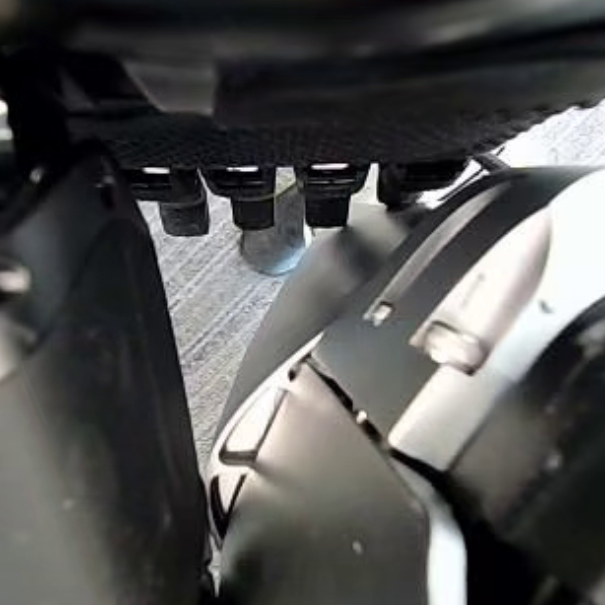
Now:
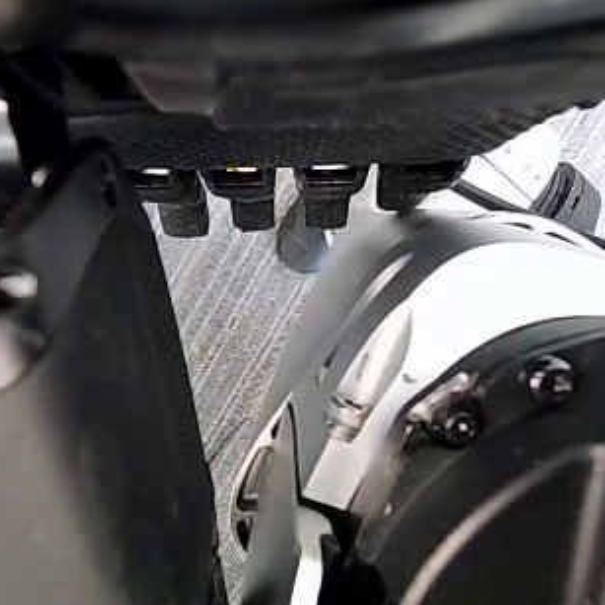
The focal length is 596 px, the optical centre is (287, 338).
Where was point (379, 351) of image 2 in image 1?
[500, 271]
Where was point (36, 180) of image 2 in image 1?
on the gripper
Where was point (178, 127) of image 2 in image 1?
on the gripper
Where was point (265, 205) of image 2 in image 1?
on the gripper
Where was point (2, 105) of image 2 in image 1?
on the gripper
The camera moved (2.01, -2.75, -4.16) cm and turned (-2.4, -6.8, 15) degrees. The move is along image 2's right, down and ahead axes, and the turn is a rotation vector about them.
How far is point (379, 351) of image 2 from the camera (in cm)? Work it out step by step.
Match in image 1: (500, 271)
Lens distortion: small
Corrected for the turn = (500, 271) rotated by (2.4, 6.8, -15) degrees = (555, 176)
Disparity in x = 555 - 379 = 176 px
Pixels from centre = 555 - 287 = 268 px
Depth = (focal length · move right - pixels from centre · move ahead) / disparity = (596 · 2.01 - 268 · (-4.16)) / 176 = (1197.96 - (-1114.88)) / 176 = 2312.84 / 176 = 13.1 cm
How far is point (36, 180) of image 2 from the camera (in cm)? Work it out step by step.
Match in image 1: it moves with the camera, so can't triangulate
Estimated depth ≈ 5.4 cm
